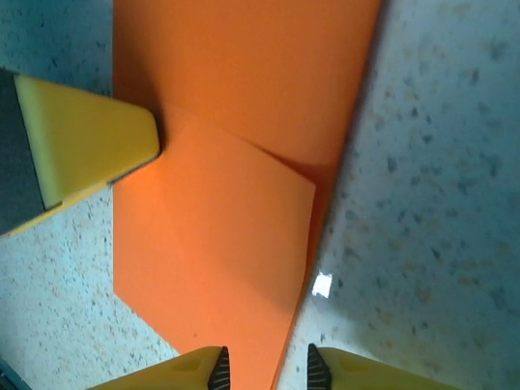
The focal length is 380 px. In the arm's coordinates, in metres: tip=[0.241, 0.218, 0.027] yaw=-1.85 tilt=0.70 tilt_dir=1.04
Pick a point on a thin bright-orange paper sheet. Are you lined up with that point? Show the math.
Thin bright-orange paper sheet: at (249, 73)
Spot straight below the gripper: (313, 329)
Offset right in the image ≈ -0.021 m
Offset up in the image ≈ 0.069 m
Image right, in the arm's axes = (cos(yaw), sin(yaw)) = (cos(-1.85), sin(-1.85)) = (-0.276, -0.961)
Image up, in the arm's axes = (-sin(yaw), cos(yaw)) = (0.961, -0.276)
Move = offset right × image right + offset up × image up = -0.021 × (-0.276, -0.961) + 0.069 × (0.961, -0.276) = (0.072, 0.001) m
New position = tip + move = (0.241, 0.218) + (0.072, 0.001) = (0.313, 0.219) m
Length of the move = √(0.072² + 0.001²) = 0.072 m
Lined up (within 0.02 m)? 0.072 ≥ 0.02, so no
